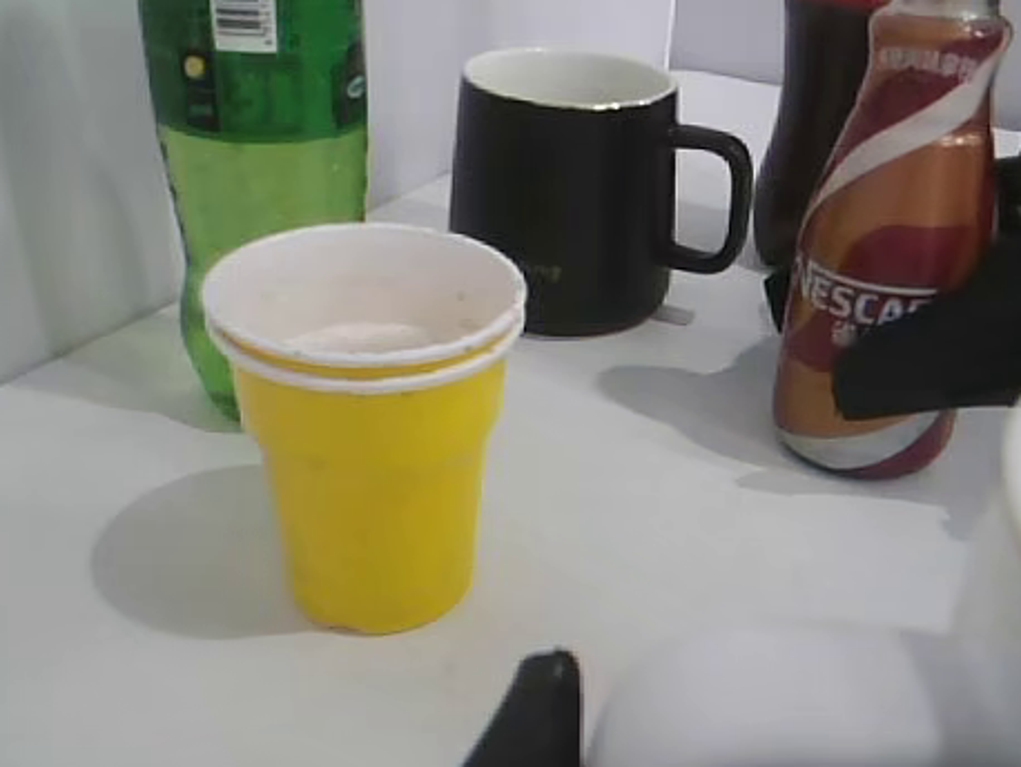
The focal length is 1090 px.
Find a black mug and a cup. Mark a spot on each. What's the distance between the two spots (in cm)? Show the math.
Black mug: at (571, 139), depth ≈ 37.5 cm
Cup: at (368, 335), depth ≈ 28.3 cm
Difference in the image plane ≈ 9.2 cm
Depth difference = 37.5 - 28.3 = 9.2 cm
Distance = sqrt(difference in the image plane^2 + depth difference^2) = sqrt(9.2^2 + 9.2^2) = 13.0 cm
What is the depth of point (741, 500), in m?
0.331
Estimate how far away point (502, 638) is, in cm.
27.4
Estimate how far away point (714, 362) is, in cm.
40.4
